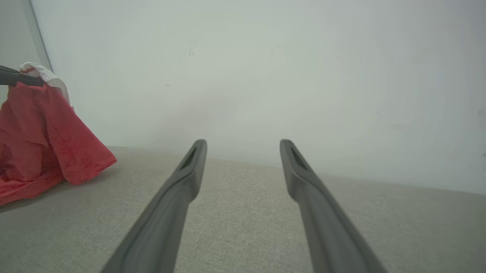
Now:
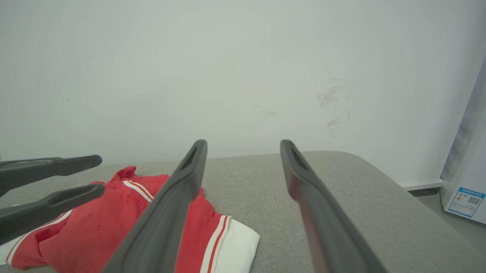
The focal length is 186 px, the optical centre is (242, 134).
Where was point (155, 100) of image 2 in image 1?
[251, 93]
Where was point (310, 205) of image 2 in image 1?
on the gripper
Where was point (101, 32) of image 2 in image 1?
[209, 16]
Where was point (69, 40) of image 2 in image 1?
[178, 25]
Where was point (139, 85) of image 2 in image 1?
[238, 75]
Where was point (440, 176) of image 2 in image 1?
out of view
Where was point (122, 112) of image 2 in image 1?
[216, 103]
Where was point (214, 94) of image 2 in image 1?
[324, 93]
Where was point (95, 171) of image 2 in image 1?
hidden
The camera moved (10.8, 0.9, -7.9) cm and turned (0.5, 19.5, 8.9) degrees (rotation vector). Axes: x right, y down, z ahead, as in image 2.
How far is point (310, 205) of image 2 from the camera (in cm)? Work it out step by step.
Match in image 1: it moves with the camera, so can't triangulate
Estimated depth ≈ 7.2 cm
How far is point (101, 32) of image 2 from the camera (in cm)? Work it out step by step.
Match in image 1: (209, 16)
Lens distortion: too large to triangulate
Estimated depth ≈ 50.3 cm
